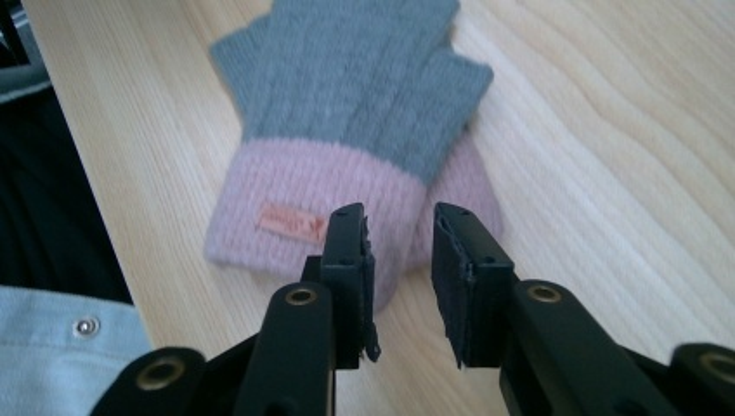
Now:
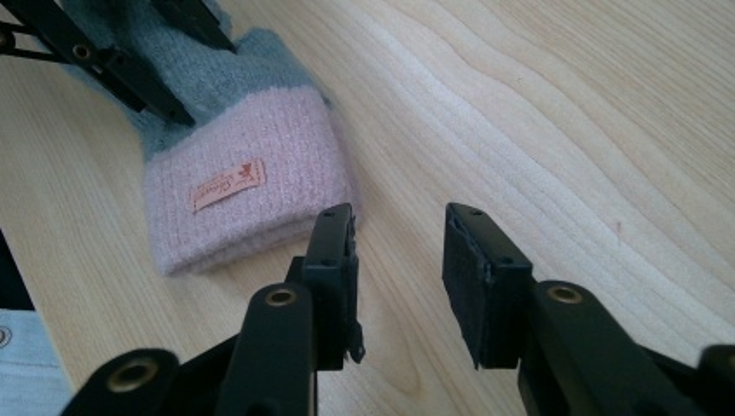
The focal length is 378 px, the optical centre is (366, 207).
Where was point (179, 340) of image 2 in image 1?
hidden
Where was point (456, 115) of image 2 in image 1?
[583, 167]
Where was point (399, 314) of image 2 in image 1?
hidden
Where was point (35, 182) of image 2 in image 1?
[135, 174]
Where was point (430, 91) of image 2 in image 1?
[557, 137]
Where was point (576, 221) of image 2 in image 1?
[703, 298]
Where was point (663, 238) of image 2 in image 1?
out of view
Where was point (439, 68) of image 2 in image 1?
[568, 114]
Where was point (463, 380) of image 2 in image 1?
out of view
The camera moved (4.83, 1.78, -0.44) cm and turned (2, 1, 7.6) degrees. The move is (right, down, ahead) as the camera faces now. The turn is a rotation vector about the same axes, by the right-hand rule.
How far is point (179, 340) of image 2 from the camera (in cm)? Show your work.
In image 1: hidden, so can't triangulate
Depth ≈ 15.8 cm
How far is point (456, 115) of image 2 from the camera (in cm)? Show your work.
In image 1: (583, 167)
Lens distortion: small
Corrected for the turn = (583, 167) rotated by (-2, -1, -7.6) degrees = (567, 153)
Shift in x = 567 - 456 = 111 px
Pixels from centre = 567 - 366 = 201 px
Depth = (focal length * move right - pixels from centre * move ahead) / shift = (378 * 4.83 - 201 * (-0.44)) / 111 = (1825.74 - (-88.44)) / 111 = 1914.18 / 111 = 17.2 cm
